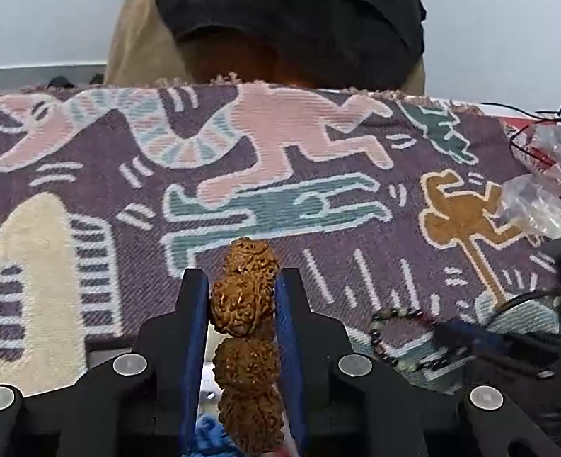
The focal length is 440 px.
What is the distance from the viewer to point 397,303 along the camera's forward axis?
0.35 metres

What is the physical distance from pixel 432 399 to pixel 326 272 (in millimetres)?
282

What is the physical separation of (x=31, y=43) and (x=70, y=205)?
57.93 inches

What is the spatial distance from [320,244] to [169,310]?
14.3 cm

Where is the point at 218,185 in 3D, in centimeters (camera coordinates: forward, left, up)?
(39.1, 5.6, 3.8)

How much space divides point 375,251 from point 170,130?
0.23m

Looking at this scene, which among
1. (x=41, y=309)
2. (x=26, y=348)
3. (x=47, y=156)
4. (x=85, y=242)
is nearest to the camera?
(x=26, y=348)

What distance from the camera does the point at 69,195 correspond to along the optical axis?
0.34 m

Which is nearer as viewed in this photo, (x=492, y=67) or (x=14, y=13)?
(x=492, y=67)

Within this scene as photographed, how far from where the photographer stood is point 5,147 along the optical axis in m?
0.35

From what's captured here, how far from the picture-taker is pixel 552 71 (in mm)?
868

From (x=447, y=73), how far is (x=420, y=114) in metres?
0.80

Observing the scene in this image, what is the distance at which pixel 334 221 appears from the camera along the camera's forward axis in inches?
15.65

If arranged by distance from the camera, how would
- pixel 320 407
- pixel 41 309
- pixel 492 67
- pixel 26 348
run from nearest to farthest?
1. pixel 320 407
2. pixel 26 348
3. pixel 41 309
4. pixel 492 67

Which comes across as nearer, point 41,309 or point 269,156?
point 41,309

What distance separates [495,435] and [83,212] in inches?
13.26

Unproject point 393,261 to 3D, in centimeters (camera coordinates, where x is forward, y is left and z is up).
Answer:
(38.3, -10.2, -3.1)

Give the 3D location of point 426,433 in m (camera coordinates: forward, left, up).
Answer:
(0.070, -0.027, -0.038)

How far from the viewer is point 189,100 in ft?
1.42

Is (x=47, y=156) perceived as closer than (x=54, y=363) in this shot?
No

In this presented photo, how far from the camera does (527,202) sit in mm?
432

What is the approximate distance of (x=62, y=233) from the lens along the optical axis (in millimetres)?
313

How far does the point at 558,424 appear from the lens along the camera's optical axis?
0.18m
